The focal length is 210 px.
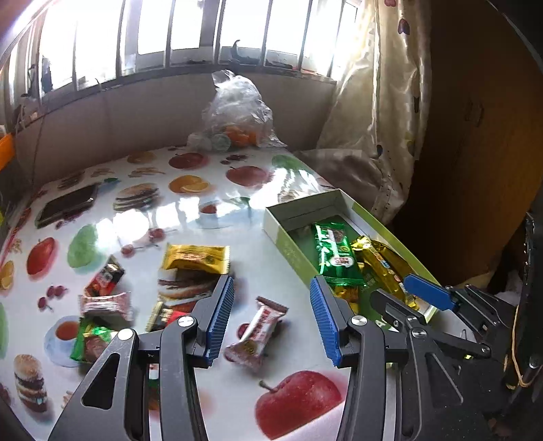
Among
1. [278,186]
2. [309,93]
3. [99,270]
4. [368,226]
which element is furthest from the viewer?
[309,93]

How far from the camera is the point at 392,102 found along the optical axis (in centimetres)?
51.1

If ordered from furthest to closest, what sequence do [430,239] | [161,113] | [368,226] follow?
[430,239], [161,113], [368,226]

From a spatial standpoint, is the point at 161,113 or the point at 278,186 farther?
the point at 161,113

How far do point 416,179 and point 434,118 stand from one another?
260 mm

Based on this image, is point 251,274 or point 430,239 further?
point 430,239

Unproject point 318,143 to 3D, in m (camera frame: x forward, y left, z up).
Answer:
(0.720, -0.170, 0.283)

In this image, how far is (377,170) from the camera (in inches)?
24.40

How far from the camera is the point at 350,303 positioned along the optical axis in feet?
0.676

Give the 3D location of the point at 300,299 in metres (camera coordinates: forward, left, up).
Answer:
(0.222, -0.033, -0.089)

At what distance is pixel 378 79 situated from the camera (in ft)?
1.585

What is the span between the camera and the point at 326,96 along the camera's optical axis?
2.174 ft

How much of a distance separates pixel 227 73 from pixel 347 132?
1.587 feet

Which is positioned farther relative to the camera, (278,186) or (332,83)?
(332,83)

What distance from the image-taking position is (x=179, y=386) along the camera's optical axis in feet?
0.138

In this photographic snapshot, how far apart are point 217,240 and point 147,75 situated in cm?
49.2

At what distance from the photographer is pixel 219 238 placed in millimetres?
278

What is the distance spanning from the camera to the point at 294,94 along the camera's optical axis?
24.07 inches

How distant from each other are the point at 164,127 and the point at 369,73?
0.691 meters

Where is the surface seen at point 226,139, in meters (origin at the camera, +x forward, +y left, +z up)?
(0.477, 0.108, 0.197)

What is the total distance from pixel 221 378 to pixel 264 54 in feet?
2.430

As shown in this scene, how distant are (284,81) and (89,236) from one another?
663 millimetres

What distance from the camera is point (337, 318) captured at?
3.06 inches
